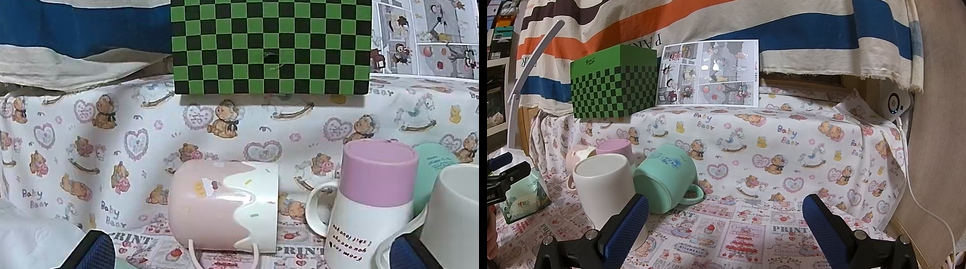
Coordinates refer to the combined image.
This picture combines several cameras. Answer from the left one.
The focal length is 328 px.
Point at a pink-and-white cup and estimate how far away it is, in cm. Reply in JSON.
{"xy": [222, 210], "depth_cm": 25.6}
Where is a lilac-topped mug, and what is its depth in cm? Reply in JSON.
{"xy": [368, 210], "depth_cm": 23.2}
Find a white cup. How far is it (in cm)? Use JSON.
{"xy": [477, 226], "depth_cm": 14.6}
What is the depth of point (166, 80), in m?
0.333
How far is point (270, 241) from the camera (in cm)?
25.9
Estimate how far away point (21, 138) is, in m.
0.337
